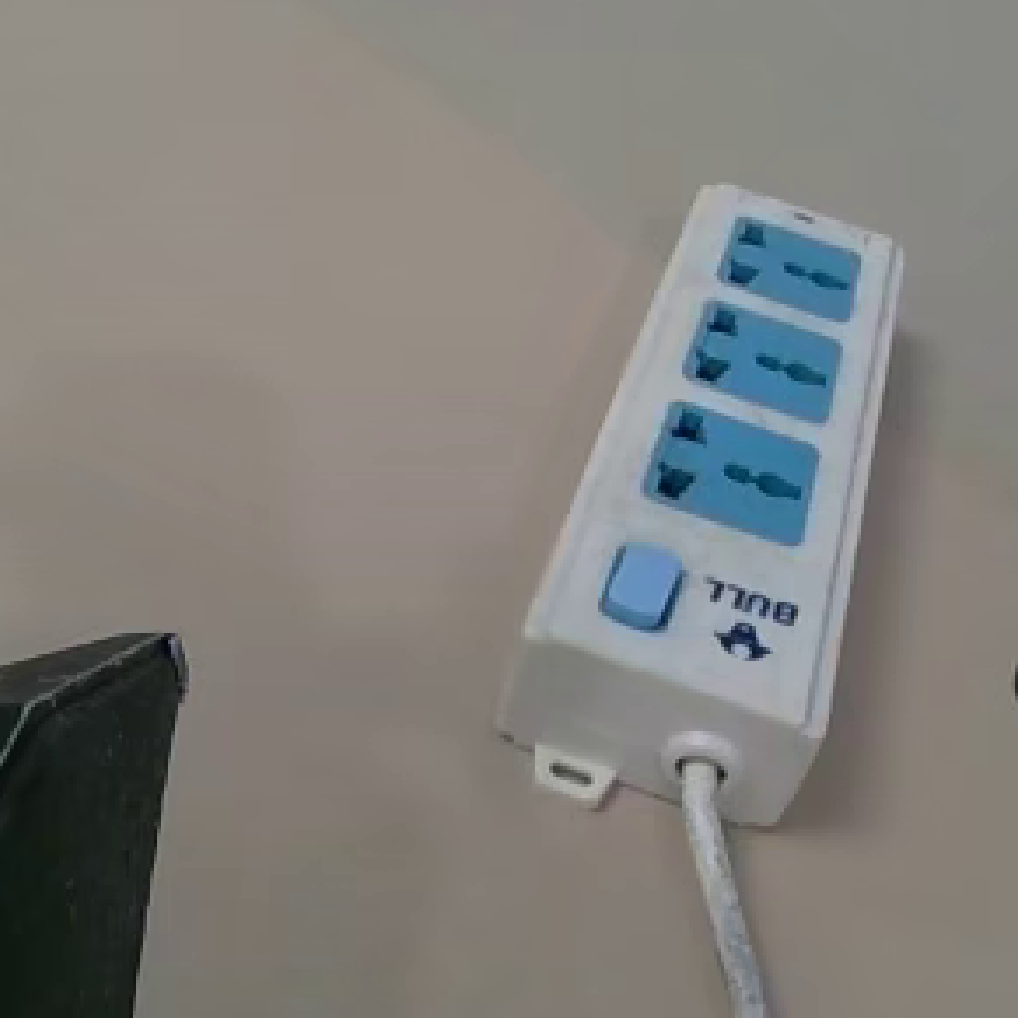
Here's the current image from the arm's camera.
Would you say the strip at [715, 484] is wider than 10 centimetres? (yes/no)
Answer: no
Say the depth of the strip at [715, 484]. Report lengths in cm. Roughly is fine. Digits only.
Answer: 27
